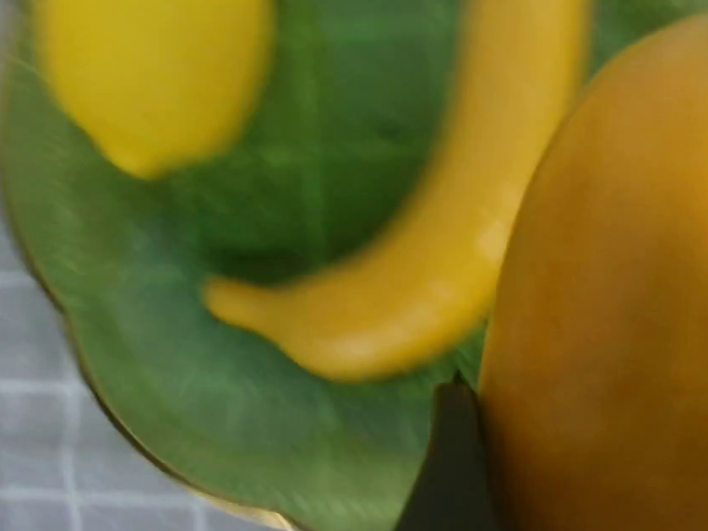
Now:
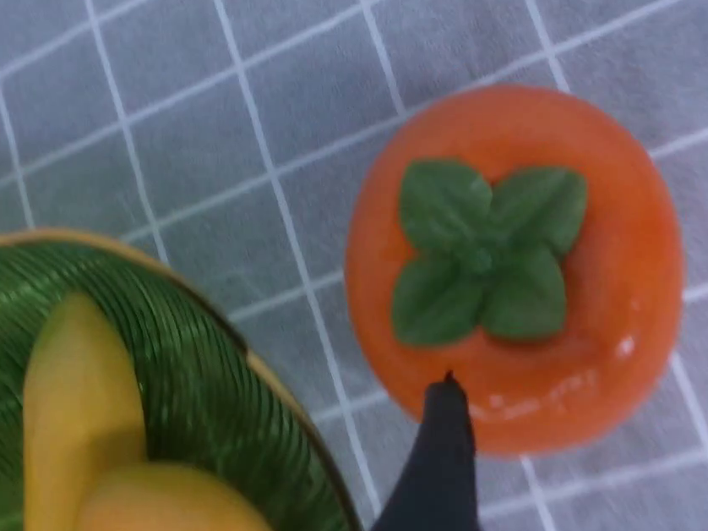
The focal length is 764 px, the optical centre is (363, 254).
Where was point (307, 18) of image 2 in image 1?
out of view
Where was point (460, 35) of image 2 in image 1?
out of view
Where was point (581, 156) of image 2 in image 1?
out of view
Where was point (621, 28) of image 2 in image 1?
out of view
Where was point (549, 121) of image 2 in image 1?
out of view
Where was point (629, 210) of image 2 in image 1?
out of view
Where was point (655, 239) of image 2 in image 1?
out of view
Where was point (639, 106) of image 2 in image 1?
out of view
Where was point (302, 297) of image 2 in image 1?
out of view
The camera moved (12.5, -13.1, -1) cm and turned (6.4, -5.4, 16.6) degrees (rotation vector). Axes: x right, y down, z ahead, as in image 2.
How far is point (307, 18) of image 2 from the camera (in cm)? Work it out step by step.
In image 1: out of view, so can't triangulate
Depth by eye: about 27.3 cm
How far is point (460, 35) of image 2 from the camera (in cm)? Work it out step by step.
In image 1: out of view, so can't triangulate
Depth by eye: about 25.5 cm
